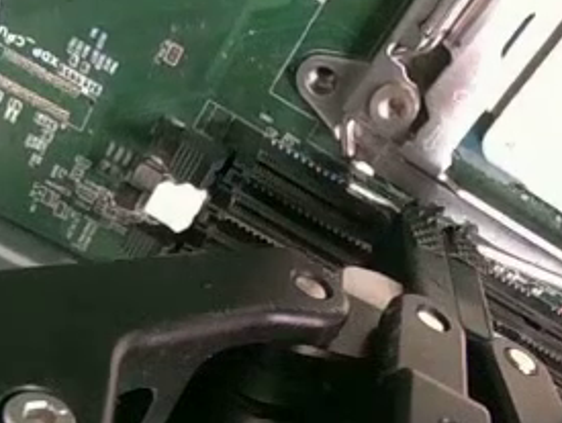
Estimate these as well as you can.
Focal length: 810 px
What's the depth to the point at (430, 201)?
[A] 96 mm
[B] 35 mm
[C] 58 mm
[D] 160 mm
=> [D]
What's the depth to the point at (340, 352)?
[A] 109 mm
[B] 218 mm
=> [A]
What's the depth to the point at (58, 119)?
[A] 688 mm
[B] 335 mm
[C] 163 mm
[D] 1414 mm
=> [C]
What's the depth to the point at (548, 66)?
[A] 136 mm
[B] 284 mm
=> [A]
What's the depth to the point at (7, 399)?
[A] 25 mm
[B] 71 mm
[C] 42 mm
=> [B]
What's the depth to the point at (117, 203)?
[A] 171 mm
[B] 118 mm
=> [A]
